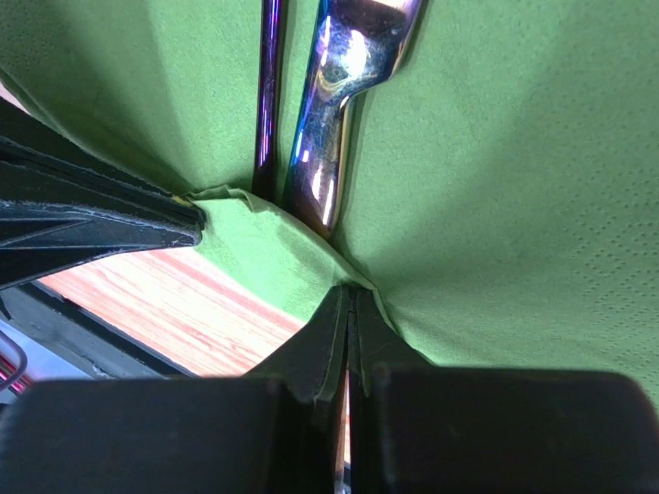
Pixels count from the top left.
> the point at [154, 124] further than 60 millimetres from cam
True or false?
True.
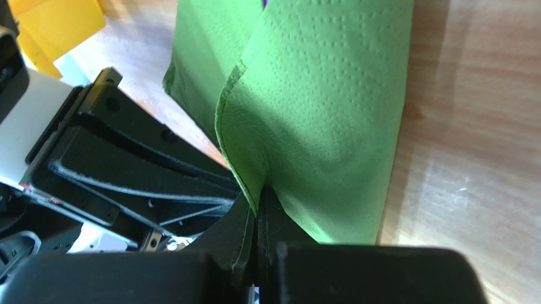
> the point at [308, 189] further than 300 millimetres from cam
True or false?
False.
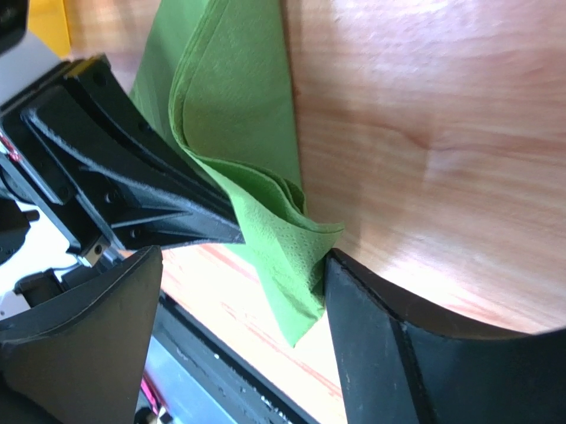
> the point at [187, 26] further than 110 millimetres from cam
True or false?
True.
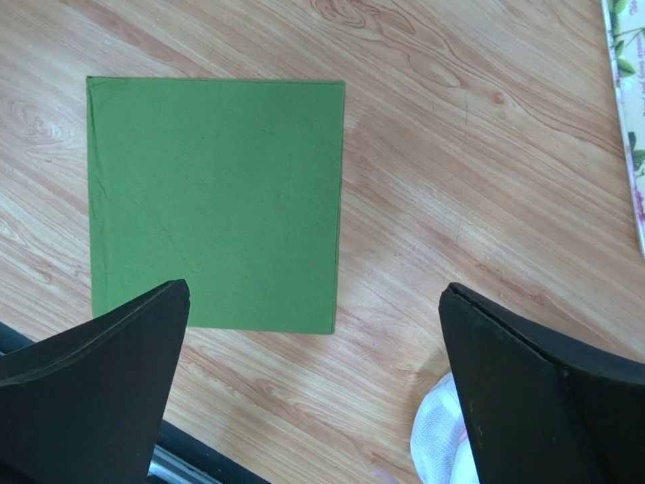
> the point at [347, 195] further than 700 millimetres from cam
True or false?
False.
